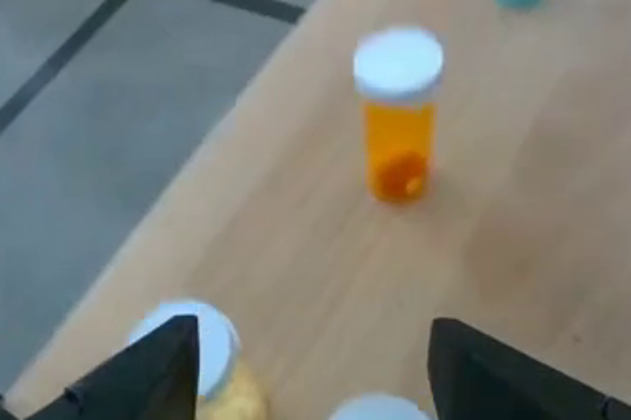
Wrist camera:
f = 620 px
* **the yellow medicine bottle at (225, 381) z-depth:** 0.15 metres
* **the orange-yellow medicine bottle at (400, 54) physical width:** 0.02 metres
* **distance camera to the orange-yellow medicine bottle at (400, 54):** 0.18 metres
